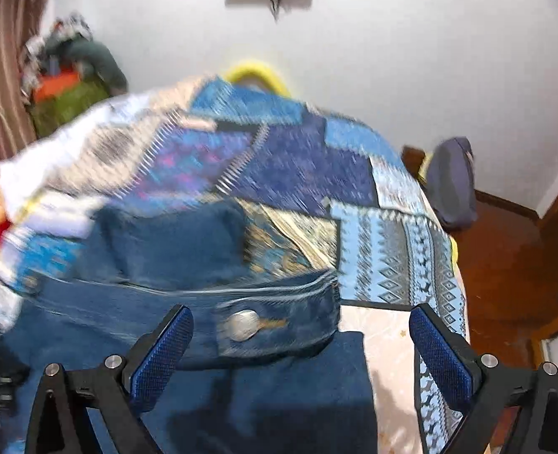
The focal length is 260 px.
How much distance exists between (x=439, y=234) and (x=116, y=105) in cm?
84.0

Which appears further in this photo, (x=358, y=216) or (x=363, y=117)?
(x=363, y=117)

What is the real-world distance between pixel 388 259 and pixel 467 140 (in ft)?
4.04

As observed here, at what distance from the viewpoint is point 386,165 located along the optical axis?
1.407 ft

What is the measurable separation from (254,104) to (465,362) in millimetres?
585

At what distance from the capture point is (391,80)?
1.02m

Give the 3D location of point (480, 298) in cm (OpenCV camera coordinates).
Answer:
(88.1, 31.7, 84.3)

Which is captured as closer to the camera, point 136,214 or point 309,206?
point 136,214

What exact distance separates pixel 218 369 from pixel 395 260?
22.1cm

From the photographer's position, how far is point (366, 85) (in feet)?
3.52

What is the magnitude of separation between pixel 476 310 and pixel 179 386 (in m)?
1.14

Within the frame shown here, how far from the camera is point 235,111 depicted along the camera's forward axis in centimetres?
51.6

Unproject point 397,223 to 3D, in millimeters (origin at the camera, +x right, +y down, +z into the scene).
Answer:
(155, -5, 312)

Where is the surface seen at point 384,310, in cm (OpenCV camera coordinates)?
(10.9, 8.7, 24.1)

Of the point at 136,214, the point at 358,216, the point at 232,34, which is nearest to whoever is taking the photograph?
the point at 136,214

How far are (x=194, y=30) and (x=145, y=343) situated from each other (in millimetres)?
1466

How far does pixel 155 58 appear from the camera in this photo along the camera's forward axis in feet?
3.69

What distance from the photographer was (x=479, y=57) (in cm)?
75.3

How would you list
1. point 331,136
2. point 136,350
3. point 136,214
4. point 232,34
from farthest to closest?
point 232,34
point 331,136
point 136,214
point 136,350

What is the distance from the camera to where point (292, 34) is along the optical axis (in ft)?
3.16

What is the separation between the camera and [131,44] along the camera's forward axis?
1.05 metres

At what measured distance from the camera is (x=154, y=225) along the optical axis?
0.769ft
